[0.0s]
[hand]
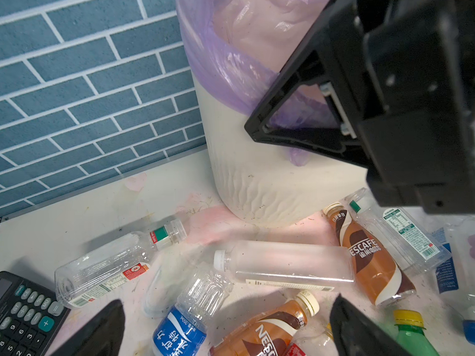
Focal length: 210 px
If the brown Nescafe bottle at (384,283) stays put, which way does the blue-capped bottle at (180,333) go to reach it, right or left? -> right
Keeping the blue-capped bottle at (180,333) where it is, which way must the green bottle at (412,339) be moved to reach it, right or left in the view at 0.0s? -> left
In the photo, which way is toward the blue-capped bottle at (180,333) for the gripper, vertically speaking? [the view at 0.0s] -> down
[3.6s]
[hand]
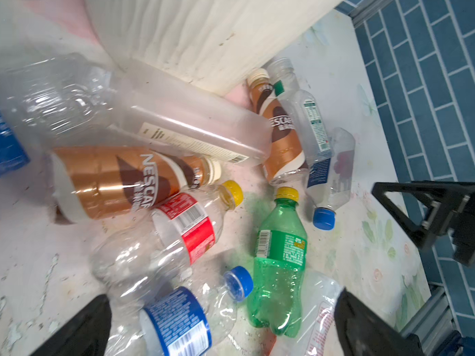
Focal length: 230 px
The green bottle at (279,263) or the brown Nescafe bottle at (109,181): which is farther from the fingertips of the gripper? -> green bottle
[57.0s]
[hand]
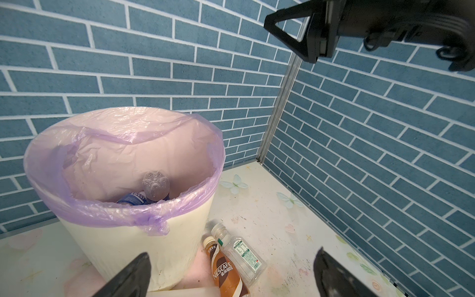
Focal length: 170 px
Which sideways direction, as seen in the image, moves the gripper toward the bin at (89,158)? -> left
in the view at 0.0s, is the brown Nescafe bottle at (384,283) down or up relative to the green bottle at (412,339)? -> up
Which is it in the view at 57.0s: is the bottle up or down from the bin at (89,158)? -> down
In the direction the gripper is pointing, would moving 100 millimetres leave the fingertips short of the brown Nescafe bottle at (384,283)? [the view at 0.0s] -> yes
